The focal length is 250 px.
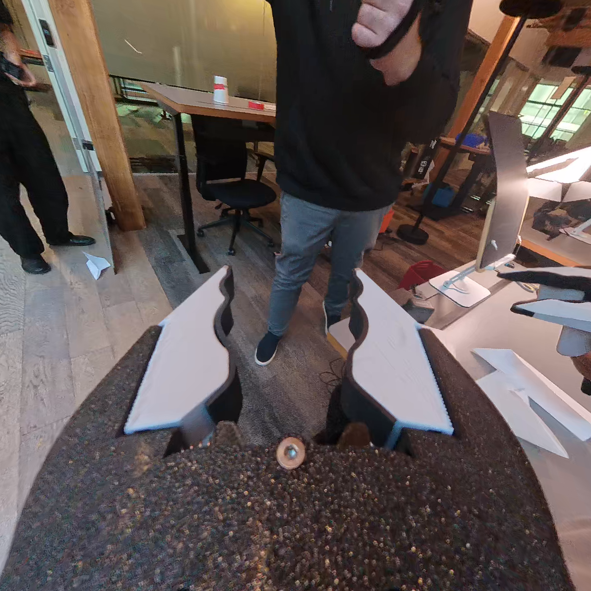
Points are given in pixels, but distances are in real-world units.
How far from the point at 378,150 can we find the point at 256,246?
1660 mm

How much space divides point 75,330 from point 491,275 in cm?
206.1

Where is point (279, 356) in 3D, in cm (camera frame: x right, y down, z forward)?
(-9.4, 34.8, 141.4)

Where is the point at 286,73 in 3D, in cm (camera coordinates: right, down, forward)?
(-2.2, -55.8, 62.4)

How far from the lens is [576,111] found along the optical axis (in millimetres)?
4682

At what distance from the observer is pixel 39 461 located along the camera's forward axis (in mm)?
894

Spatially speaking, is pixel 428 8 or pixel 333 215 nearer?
pixel 428 8

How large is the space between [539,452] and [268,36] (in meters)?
4.251

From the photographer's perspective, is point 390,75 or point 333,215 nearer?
point 390,75

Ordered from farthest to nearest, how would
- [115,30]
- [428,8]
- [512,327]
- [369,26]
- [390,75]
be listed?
1. [115,30]
2. [512,327]
3. [390,75]
4. [428,8]
5. [369,26]

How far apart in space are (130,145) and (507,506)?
4648mm

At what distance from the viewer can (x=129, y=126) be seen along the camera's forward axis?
12.193 ft

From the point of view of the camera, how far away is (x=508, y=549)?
4.1 centimetres

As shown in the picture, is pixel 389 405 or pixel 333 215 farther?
pixel 333 215

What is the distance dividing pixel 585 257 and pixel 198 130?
7.769 ft

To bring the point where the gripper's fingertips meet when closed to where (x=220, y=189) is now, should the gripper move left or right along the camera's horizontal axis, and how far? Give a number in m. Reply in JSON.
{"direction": "left", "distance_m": 0.592}

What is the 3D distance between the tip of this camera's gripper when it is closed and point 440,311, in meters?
0.859

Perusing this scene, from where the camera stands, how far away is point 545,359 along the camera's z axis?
2.477 feet

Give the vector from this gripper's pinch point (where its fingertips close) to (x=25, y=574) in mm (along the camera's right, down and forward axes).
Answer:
(-44, 60, -112)

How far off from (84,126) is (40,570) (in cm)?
364.8

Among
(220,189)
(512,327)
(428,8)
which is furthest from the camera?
(220,189)

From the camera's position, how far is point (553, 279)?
0.830ft

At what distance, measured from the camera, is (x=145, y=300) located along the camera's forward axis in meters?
1.544

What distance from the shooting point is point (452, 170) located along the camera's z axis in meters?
4.577

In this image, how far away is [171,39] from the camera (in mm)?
2498

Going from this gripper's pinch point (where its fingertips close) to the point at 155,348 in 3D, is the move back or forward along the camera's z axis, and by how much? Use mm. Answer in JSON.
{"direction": "back", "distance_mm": 71}

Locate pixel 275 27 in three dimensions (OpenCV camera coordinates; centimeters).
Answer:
(-4.7, -64.1, 59.2)
